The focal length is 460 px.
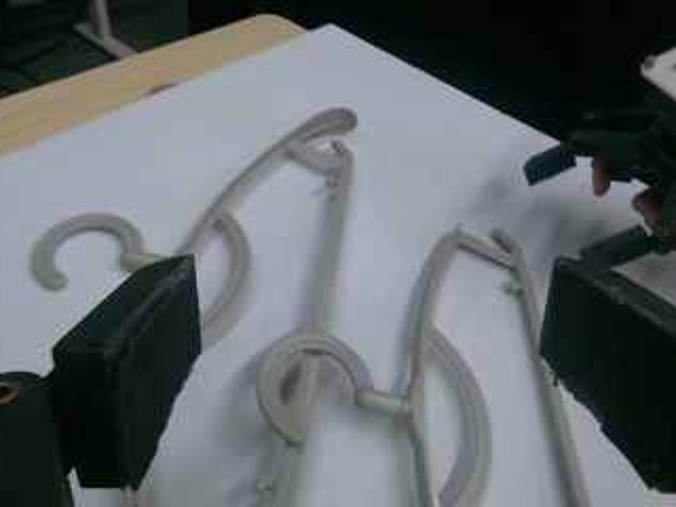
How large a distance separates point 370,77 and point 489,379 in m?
0.372

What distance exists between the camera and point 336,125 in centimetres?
42.7

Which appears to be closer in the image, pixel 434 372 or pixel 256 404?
pixel 256 404

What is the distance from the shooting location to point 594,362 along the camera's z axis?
0.082m

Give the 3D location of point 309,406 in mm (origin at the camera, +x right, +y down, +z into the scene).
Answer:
(-15, 81, 240)

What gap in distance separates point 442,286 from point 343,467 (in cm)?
15.2

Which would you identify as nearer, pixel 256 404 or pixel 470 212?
pixel 256 404

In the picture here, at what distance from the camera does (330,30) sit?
585 mm

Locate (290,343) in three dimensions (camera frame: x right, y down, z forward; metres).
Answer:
(-0.026, 0.050, 0.254)

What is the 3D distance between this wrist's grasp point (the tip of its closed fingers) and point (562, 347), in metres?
0.044

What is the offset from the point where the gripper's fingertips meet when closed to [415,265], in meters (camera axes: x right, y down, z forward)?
(0.049, 0.002, 0.235)

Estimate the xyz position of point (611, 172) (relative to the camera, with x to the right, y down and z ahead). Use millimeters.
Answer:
(210, -63, 354)

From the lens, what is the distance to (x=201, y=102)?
0.430 m

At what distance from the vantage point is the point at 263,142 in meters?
0.409

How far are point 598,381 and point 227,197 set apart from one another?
29.7 cm

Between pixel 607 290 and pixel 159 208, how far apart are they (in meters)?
0.313

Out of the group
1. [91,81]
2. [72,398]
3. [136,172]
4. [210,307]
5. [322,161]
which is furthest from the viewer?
[91,81]

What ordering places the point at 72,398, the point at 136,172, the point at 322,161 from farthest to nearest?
the point at 322,161 > the point at 136,172 > the point at 72,398

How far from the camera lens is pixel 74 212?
0.316m

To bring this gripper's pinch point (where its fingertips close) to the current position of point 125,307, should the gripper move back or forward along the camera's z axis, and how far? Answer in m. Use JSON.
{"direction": "back", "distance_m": 0.039}

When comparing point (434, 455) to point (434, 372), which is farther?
point (434, 372)

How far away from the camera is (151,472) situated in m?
0.221

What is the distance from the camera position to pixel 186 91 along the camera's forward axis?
437 mm

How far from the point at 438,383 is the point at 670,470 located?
0.221 meters

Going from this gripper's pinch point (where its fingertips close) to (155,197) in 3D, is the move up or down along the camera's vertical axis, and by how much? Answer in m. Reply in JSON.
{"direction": "up", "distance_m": 0.048}

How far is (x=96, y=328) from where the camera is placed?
0.067m

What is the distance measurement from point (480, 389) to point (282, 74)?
0.379 meters
